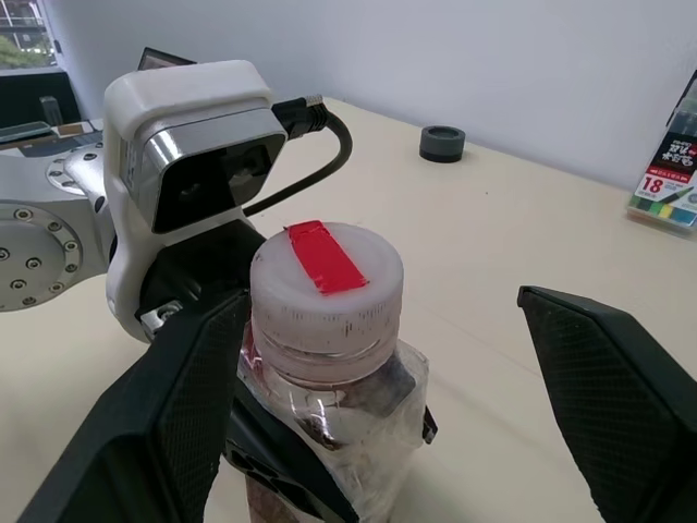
Give an estimate of the distance between the cap at (325,286) and point (267,344). Give it in inches. Round it.
1

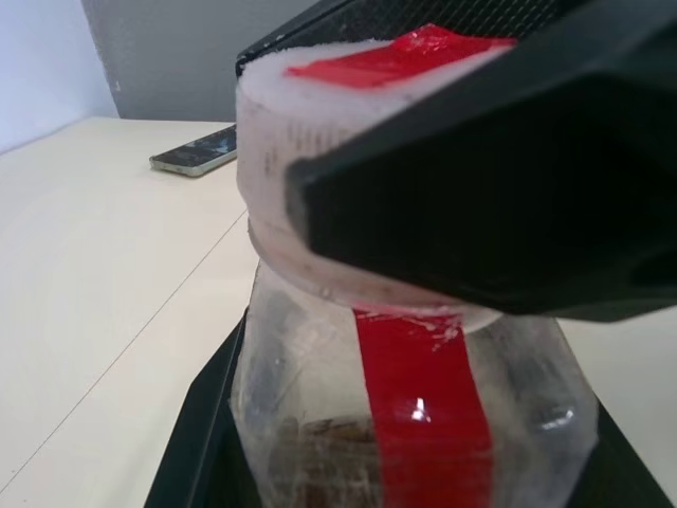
Give an estimate of the distance between point (29,440) and point (435,248). Give it in inches. Round it.
9

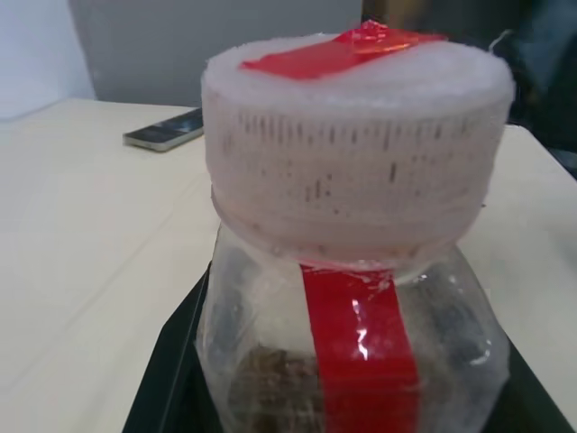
Give an estimate of the distance between point (91,71) and point (535,257). Give it in inches. Round it.
33

